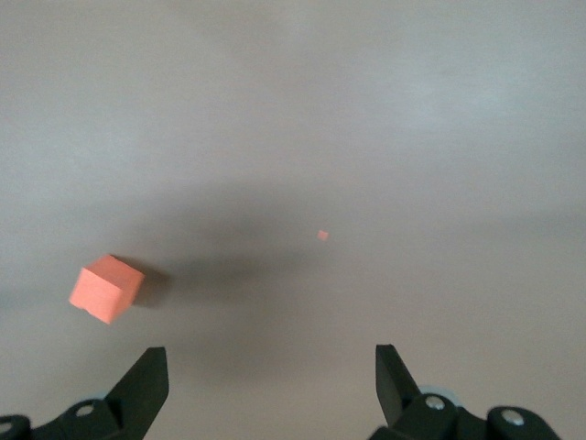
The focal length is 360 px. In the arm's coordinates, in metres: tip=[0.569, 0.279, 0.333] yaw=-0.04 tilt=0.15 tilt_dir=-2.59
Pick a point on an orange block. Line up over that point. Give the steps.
Orange block: at (106, 288)
Spot straight below the gripper: (315, 214)
Gap right in the image ≈ -0.278 m
Gap up in the image ≈ -0.088 m
Image right, in the arm's axes = (cos(yaw), sin(yaw)) = (cos(-0.04), sin(-0.04)) = (0.999, -0.040)
Image up, in the arm's axes = (-sin(yaw), cos(yaw)) = (0.040, 0.999)
Move = gap right × image right + gap up × image up = -0.278 × (0.999, -0.040) + (-0.088) × (0.040, 0.999) = (-0.281, -0.077) m
New position = tip + move = (0.569, 0.279) + (-0.281, -0.077) = (0.288, 0.202) m
Length of the move = √((-0.281)² + (-0.077)²) = 0.291 m
Lined up to begin with (within 0.02 m)? 0.291 ≥ 0.02, so no
